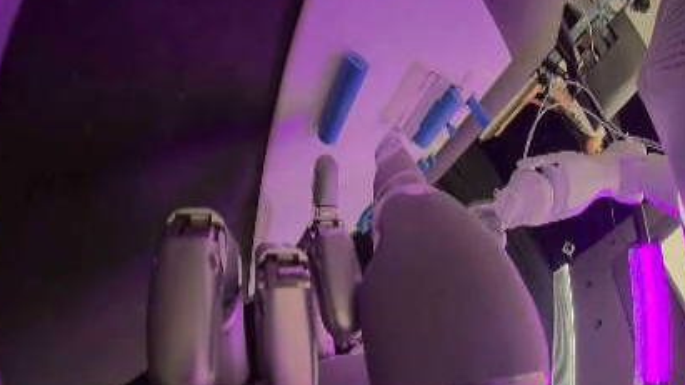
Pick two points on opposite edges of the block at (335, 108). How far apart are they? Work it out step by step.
Actual size ≈ 4.5 cm
Edge pixels: (323, 138), (358, 57)
Size in the image = √((358 − 323)² + (138 − 57)²) = 88 px
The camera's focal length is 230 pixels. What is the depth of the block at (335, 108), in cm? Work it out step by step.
Distance = focal length × actual size / size in the image = 230 × 4.5 / 88 = 11.8 cm
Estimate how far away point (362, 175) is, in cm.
26.8
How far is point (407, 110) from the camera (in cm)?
18.5
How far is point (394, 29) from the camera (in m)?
0.120
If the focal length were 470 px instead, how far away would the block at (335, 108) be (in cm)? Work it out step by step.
Distance = focal length × actual size / size in the image = 470 × 4.5 / 88 = 24.0 cm
